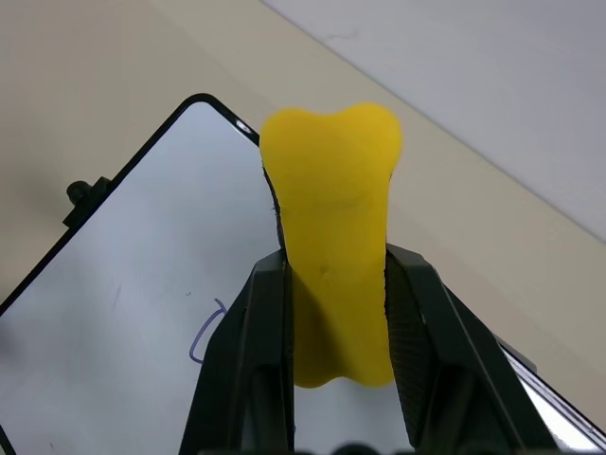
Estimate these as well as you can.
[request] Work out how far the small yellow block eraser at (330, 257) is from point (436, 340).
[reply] Estimated: 1.1 inches.
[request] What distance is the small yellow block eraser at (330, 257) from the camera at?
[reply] Roughly 3.3 inches from the viewpoint.
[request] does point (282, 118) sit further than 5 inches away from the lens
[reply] no
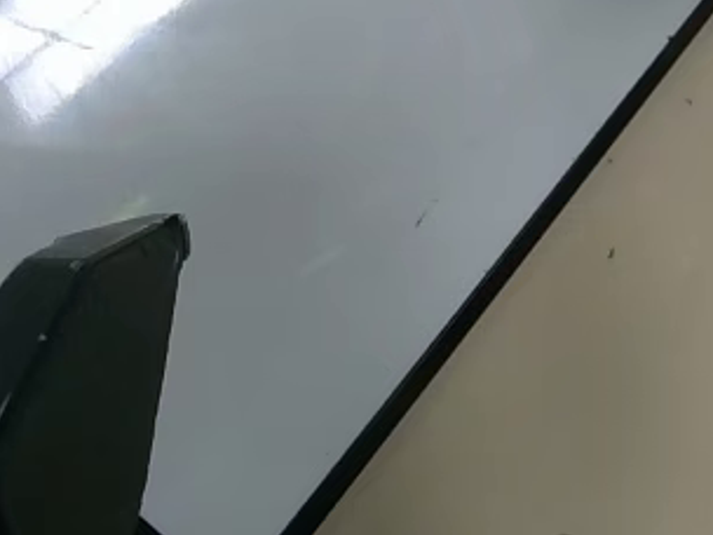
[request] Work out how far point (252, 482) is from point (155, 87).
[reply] Estimated: 2.8 inches.
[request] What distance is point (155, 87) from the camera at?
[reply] Roughly 6.3 inches from the viewpoint.
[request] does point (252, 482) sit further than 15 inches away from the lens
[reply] no
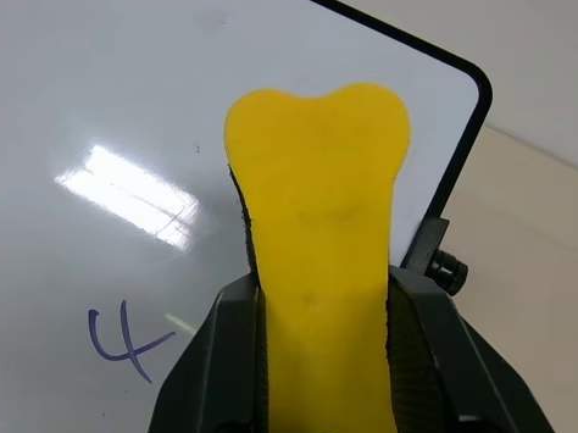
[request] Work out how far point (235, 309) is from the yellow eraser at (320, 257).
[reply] Estimated: 0.8 inches.
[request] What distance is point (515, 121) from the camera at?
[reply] Roughly 7.3 inches from the viewpoint.
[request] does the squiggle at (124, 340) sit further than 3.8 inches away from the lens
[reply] yes
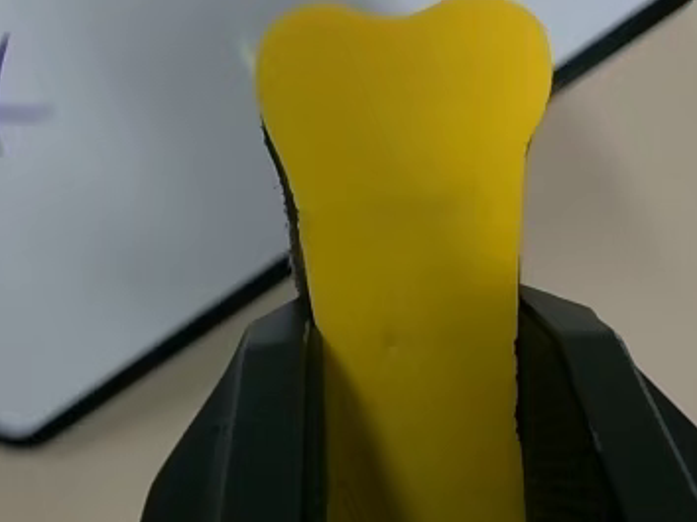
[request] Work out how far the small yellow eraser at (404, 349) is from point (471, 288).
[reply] Estimated: 0.4 inches.
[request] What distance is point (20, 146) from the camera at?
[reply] Roughly 6.6 inches from the viewpoint.
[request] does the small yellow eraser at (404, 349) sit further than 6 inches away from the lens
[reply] no
